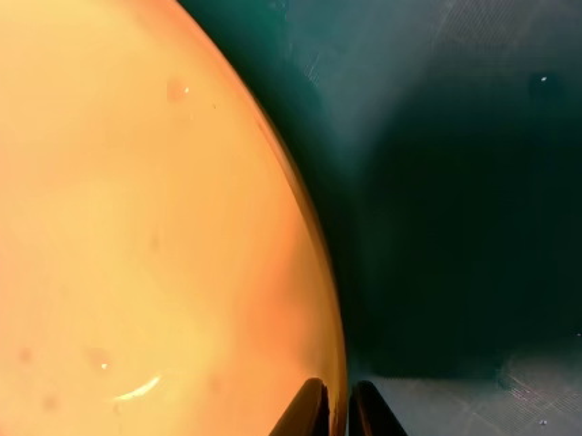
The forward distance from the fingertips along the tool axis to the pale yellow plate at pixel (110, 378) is 3 centimeters.
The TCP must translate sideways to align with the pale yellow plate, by 7 centimeters left.
